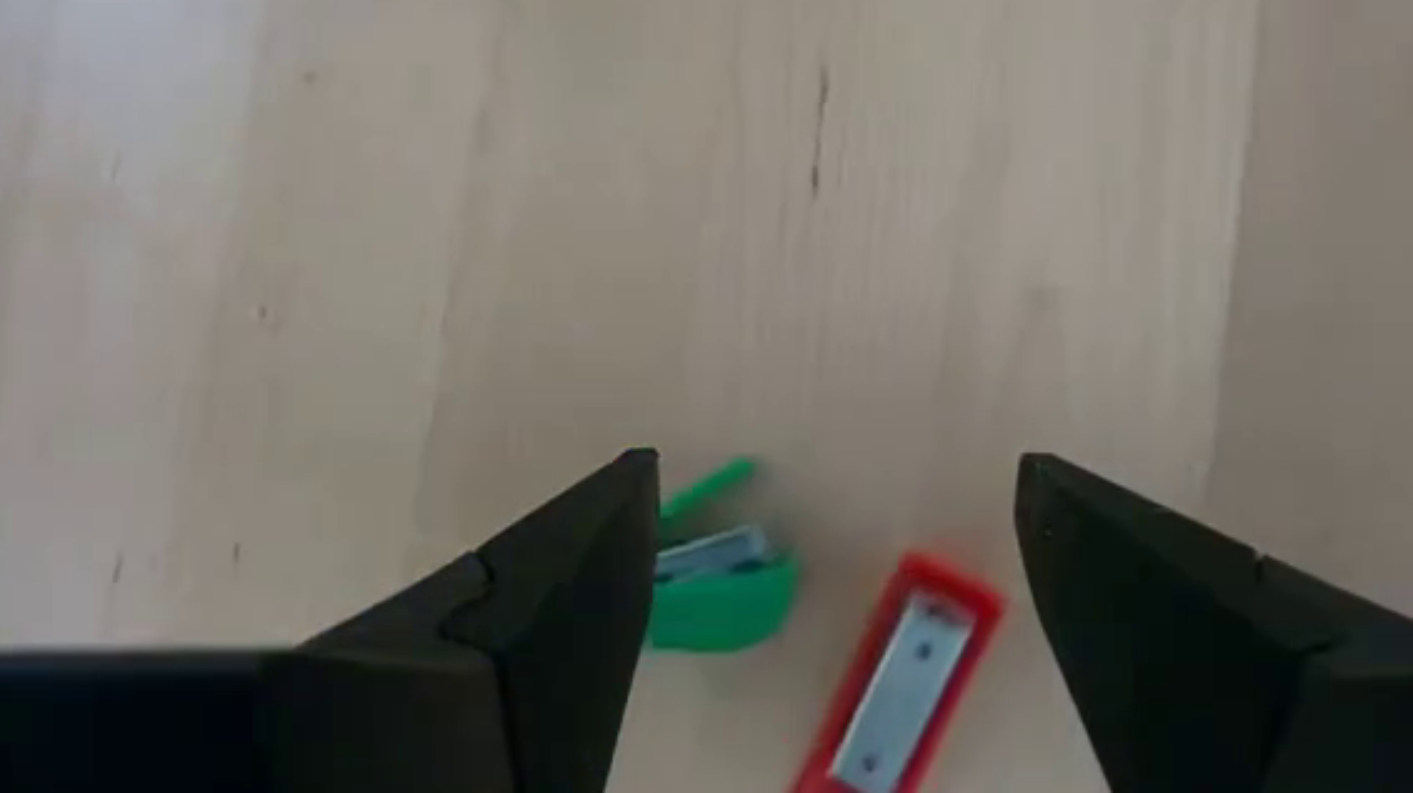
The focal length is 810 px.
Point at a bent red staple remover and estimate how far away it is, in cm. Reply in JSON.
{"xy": [936, 614], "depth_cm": 13.4}
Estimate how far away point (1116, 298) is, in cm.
14.3
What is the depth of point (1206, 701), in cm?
6.8
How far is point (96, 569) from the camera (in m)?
0.158
